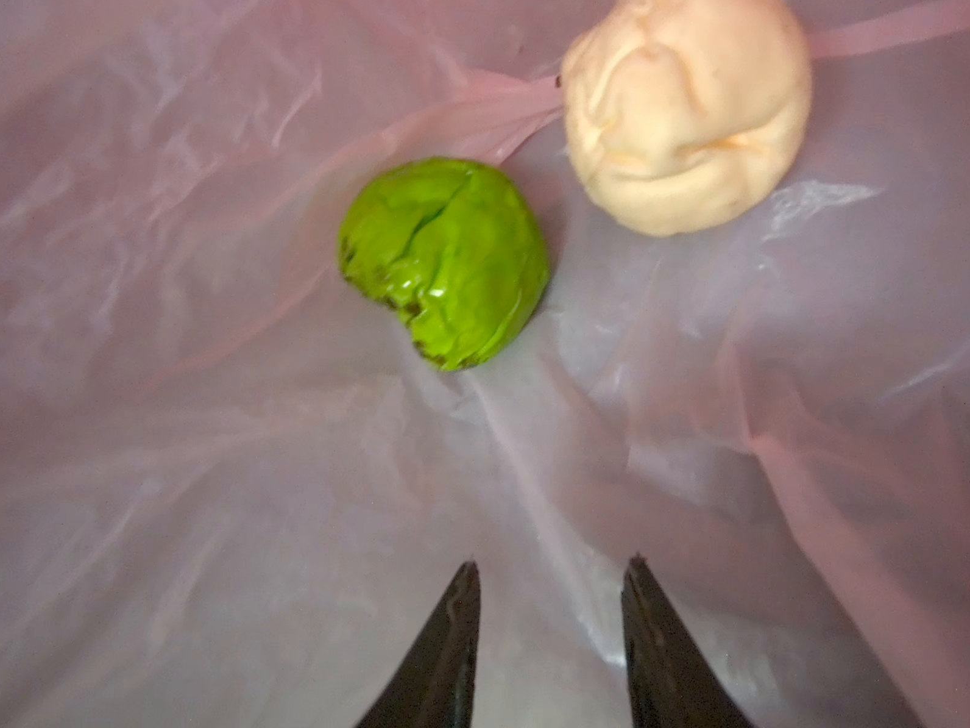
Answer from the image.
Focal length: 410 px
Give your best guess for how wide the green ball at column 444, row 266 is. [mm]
71 mm
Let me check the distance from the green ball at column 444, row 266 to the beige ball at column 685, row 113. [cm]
7.9 cm
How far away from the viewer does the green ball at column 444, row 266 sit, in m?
0.132 m
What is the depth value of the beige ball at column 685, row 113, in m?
0.102 m
